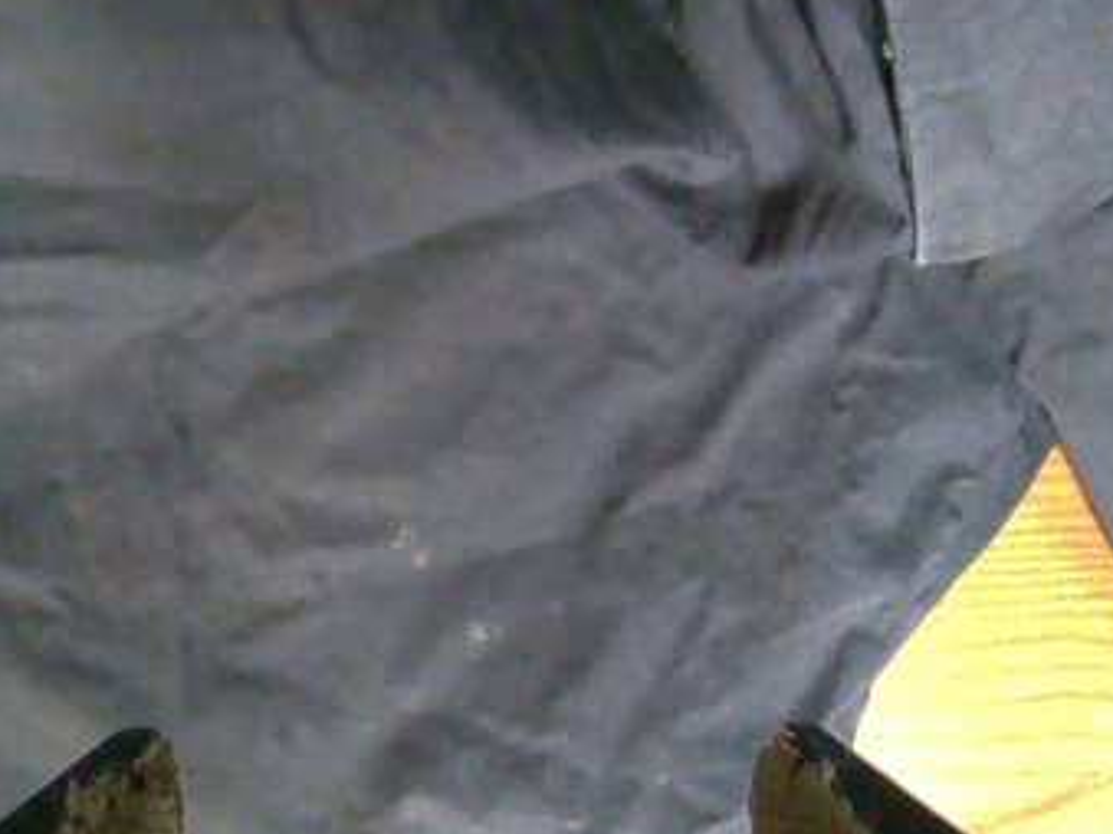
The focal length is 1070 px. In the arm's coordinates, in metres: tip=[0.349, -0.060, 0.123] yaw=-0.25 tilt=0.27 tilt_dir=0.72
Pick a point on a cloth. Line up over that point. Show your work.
Cloth: pixel (254, 336)
Where the gripper would land: (366, 420)
Error right in the image: about -0.022 m
Error up in the image: about 0.018 m
Image right, in the arm's axes = (cos(yaw), sin(yaw)) = (cos(-0.25), sin(-0.25)) = (0.969, -0.247)
Image up, in the arm's axes = (-sin(yaw), cos(yaw)) = (0.247, 0.969)
Move = error right * image right + error up * image up = -0.022 * (0.969, -0.247) + 0.018 * (0.247, 0.969) = (-0.017, 0.023) m
Target = tip + move = (0.349, -0.060) + (-0.017, 0.023) = (0.332, -0.037) m
Distance to move = sqrt((-0.017)^2 + 0.023^2) = 0.029 m
Lined up already (within 0.02 m)? 0.029 >= 0.02, so no
